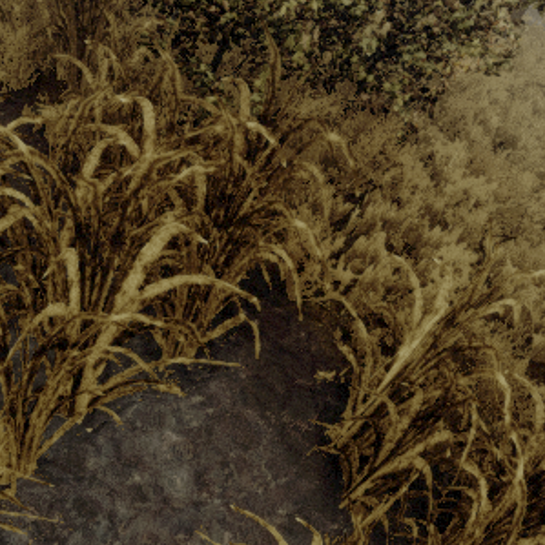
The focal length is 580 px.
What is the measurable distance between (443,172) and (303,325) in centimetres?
224

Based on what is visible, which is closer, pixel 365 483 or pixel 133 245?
pixel 133 245

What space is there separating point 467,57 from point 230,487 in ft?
12.4

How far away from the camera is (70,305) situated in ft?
8.03

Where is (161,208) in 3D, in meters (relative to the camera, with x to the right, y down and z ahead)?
(-0.62, -0.38, 3.41)

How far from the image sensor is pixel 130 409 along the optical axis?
3548mm

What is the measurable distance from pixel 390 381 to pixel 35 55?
12.7 feet

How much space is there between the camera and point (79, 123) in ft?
8.08

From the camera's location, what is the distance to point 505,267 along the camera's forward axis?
16.1ft

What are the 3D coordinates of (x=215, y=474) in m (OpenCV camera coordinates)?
(-0.28, 1.09, 3.46)

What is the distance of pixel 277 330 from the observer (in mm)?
4131

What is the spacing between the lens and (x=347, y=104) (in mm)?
5714

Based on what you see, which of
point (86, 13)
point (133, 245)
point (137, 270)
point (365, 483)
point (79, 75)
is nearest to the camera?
point (137, 270)

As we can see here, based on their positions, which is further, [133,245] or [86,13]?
[86,13]

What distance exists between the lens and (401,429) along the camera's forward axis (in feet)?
9.55

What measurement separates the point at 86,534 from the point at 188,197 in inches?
66.7

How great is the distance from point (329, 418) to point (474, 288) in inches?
65.9

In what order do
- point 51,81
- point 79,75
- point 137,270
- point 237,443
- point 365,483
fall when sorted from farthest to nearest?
1. point 51,81
2. point 79,75
3. point 237,443
4. point 365,483
5. point 137,270

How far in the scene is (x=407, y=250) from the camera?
5029 millimetres

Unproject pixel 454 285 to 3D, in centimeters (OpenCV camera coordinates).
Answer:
(126, 8, 393)

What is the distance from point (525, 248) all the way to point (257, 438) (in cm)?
285

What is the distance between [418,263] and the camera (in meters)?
4.82

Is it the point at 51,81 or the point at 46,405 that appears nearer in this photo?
the point at 46,405
